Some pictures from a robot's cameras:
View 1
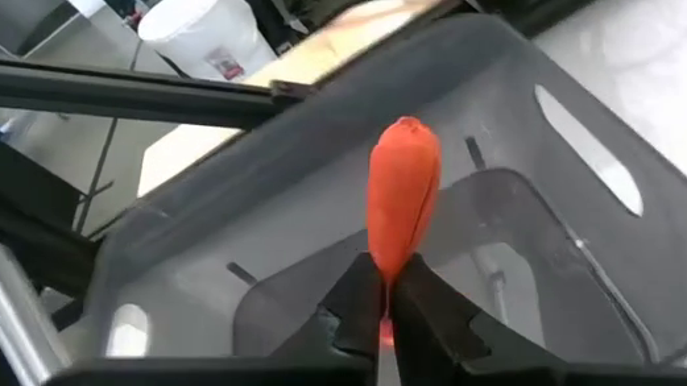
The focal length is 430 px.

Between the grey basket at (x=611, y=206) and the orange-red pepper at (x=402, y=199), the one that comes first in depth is the orange-red pepper.
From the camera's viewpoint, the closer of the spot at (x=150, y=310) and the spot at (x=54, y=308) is the spot at (x=150, y=310).
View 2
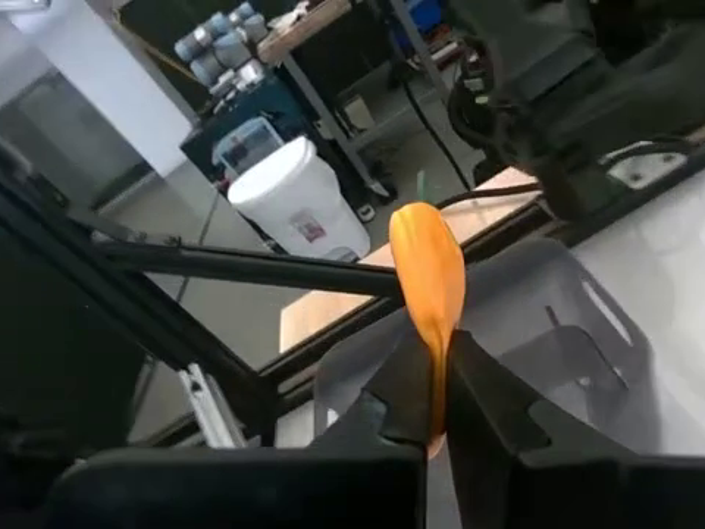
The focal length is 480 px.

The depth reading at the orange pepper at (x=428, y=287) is 10.4 centimeters.
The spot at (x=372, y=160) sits 276.3 centimeters from the camera.
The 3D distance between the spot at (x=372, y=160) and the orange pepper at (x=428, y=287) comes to 272.9 centimeters.
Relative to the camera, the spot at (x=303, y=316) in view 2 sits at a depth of 57.9 centimeters.
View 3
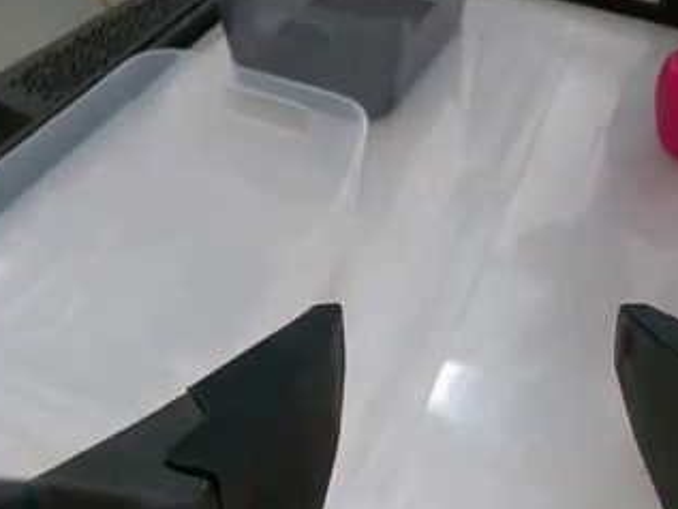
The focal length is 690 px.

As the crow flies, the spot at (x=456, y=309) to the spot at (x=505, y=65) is 24.1 centimeters.
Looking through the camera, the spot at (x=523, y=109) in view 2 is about 33.6 centimeters away.
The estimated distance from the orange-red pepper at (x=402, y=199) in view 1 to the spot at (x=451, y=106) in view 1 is 11.8 centimeters.
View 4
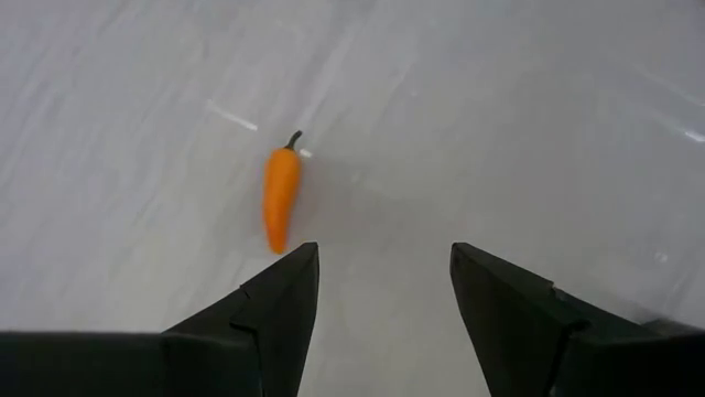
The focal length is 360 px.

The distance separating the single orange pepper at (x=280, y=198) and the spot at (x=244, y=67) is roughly 7.1 centimeters.
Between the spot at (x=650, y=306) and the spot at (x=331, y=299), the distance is 19.5 centimeters.
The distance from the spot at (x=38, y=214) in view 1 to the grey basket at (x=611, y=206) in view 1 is 32.7 centimeters.
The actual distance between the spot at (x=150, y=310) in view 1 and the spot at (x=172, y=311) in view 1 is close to 1.3 centimeters.
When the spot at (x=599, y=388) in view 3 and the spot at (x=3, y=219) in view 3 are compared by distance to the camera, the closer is the spot at (x=599, y=388) in view 3.
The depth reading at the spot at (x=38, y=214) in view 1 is 28.0 centimeters.
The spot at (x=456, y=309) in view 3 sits 36.1 centimeters from the camera.
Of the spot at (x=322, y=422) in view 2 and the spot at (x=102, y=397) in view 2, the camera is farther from the spot at (x=102, y=397) in view 2.
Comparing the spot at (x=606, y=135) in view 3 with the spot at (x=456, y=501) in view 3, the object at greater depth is the spot at (x=606, y=135) in view 3.
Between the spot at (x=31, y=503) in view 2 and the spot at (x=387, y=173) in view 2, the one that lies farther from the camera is the spot at (x=387, y=173) in view 2.
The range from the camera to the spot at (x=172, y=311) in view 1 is 20.9 centimeters.
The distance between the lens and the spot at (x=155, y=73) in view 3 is 50.4 centimeters.
